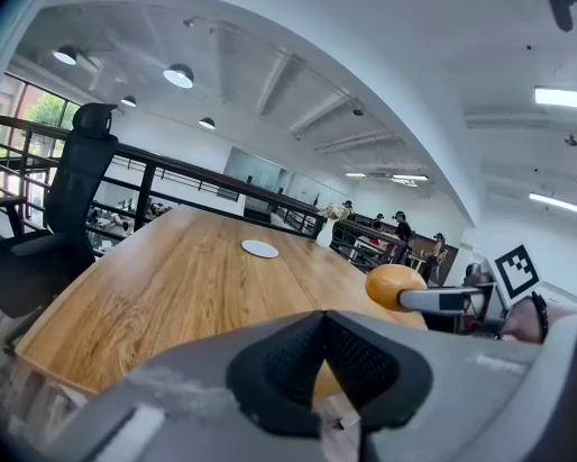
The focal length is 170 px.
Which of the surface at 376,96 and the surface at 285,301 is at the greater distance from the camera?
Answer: the surface at 376,96
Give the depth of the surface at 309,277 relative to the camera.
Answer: about 24.6 in
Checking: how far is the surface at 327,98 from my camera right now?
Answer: about 131.0 in
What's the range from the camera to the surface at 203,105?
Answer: about 187.5 in
